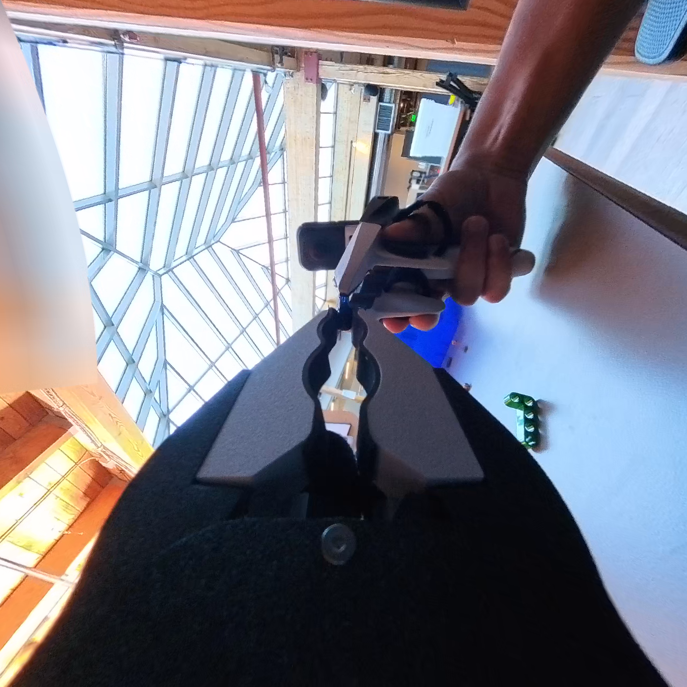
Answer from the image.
Depth comparison of the surface at column 78, row 142 and the surface at column 311, row 98: the farther is the surface at column 311, row 98.
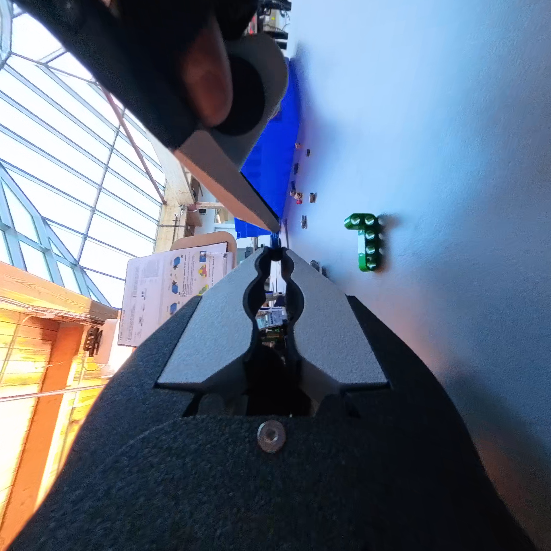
Depth comparison of the surface at column 452, row 226 and the surface at column 245, row 141: the farther is the surface at column 245, row 141.
